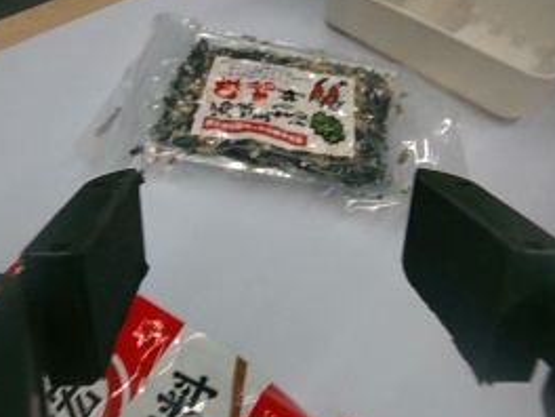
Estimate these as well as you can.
Question: How far is the spot at (202, 121) from me, looking through this camera?
Answer: 0.337 m

Question: Estimate the camera's range to the spot at (59, 413).
Answer: 0.214 m

Question: Camera distance of the spot at (444, 9)?
Answer: 0.478 m

Question: How far does the camera sit from the spot at (322, 211)?
Answer: 0.320 m

Question: Give me the range from the camera to the spot at (270, 375).
Answer: 0.245 m

Question: Tell me the distance from the viewpoint to the spot at (305, 230).
Answer: 0.308 m

Question: The spot at (322, 211) from the spot at (270, 375), distance?
Answer: 0.121 m

Question: Does the spot at (347, 281) sit beyond the 0.62 m mark from the camera? (yes/no)
Answer: no

